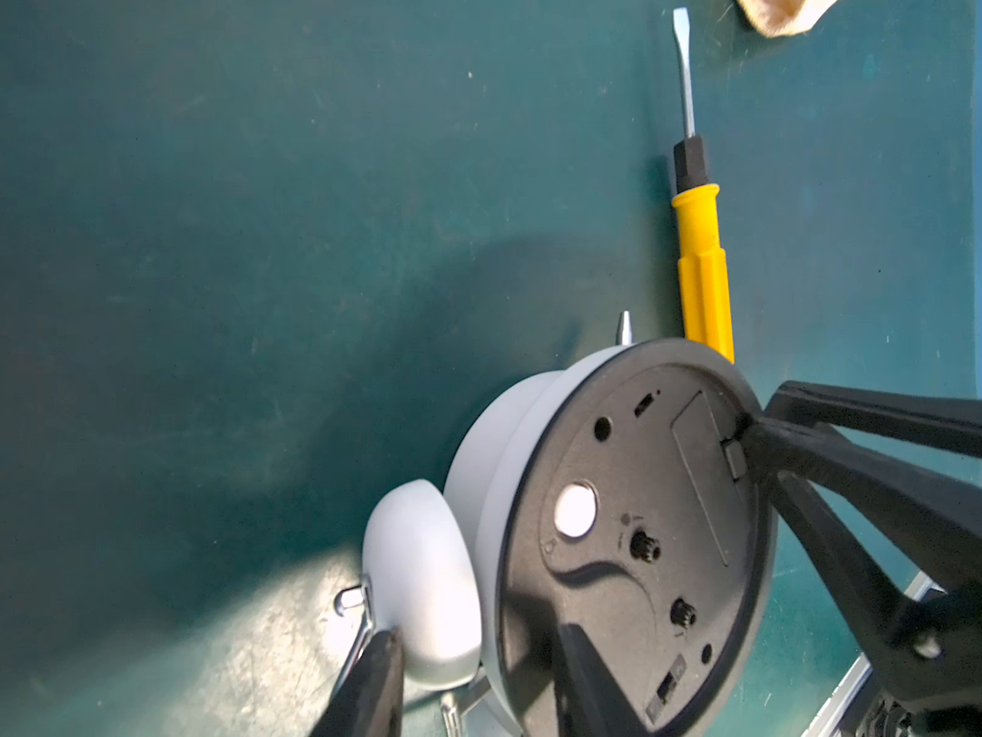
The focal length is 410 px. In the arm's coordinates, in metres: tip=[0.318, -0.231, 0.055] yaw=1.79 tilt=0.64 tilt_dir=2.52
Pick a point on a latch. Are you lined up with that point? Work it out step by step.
Latch: pixel (731, 459)
Where the gripper would land if lowered straight down: (482, 629)
Gap right in the image ≈ 0.090 m
Gap up in the image ≈ 0.028 m
Image right, in the arm's axes = (cos(yaw), sin(yaw)) = (cos(1.79), sin(1.79)) = (-0.217, 0.976)
Image up, in the arm's axes = (-sin(yaw), cos(yaw)) = (-0.976, -0.217)
Move = gap right × image right + gap up × image up = 0.090 × (-0.217, 0.976) + 0.028 × (-0.976, -0.217) = (-0.047, 0.082) m
New position = tip + move = (0.318, -0.231) + (-0.047, 0.082) = (0.271, -0.149) m
Length of the move = √((-0.047)² + 0.082²) = 0.095 m
Lined up (within 0.02 m)? 0.095 ≥ 0.02, so no
